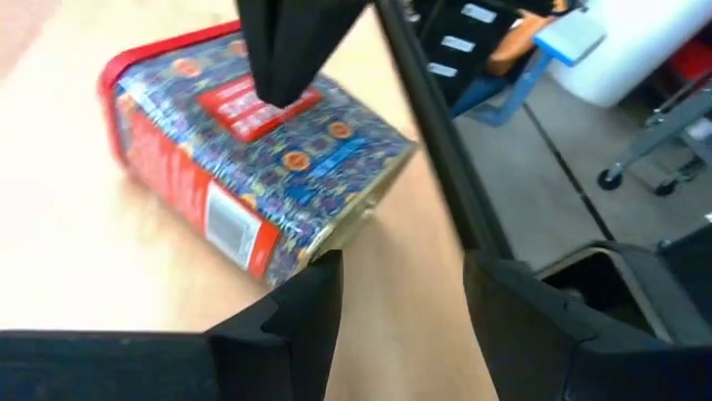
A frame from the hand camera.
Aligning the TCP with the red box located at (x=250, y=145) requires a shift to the left.
